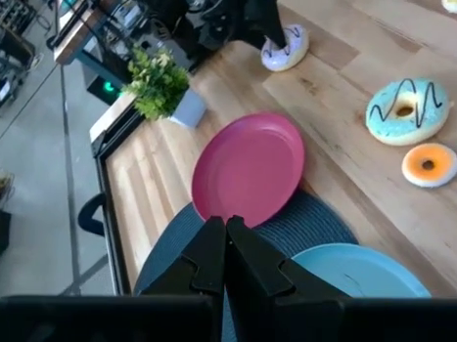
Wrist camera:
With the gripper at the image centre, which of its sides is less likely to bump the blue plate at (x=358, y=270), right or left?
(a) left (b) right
(a) left
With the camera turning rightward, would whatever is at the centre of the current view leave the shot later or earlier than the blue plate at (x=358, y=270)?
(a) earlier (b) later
(a) earlier
